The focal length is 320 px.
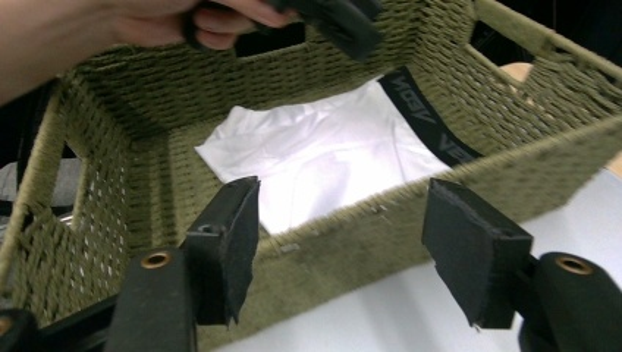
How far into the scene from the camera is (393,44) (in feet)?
1.314

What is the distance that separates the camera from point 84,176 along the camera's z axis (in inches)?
10.08

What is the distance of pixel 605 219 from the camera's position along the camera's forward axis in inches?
10.76

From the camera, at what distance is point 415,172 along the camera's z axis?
29.5 centimetres

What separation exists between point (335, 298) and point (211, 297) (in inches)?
7.72

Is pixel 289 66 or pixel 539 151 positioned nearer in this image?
pixel 539 151

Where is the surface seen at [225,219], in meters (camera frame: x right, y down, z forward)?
(-0.020, 0.010, 0.074)

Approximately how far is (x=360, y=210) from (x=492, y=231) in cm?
9.2

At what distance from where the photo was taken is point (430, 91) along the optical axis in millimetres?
387

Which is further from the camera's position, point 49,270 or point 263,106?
point 263,106

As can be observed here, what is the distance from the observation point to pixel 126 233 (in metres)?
0.289

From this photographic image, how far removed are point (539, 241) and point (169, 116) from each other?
0.386 meters

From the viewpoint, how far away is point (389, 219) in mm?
180

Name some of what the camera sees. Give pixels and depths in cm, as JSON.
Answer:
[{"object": "garment", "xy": [323, 160], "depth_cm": 32.1}]

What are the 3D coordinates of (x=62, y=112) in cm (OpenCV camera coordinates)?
(-19.7, -5.0, 25.1)

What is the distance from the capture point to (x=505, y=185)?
19.7 cm

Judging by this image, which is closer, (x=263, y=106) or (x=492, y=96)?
(x=492, y=96)

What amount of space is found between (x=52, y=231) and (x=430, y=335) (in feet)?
0.864
